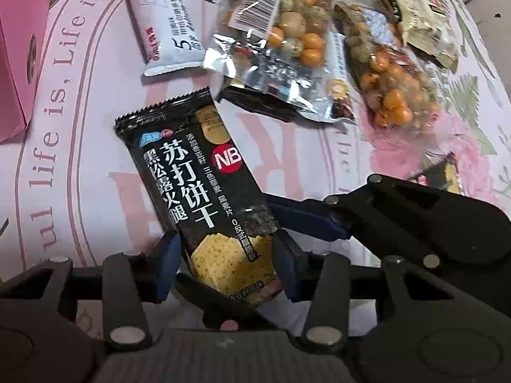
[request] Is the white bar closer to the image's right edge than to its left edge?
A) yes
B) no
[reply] B
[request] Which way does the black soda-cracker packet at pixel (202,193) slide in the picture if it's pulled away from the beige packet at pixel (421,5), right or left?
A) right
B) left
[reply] B
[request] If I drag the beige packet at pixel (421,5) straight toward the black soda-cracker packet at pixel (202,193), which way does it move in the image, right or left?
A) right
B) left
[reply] B
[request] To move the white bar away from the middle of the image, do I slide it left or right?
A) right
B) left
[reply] B
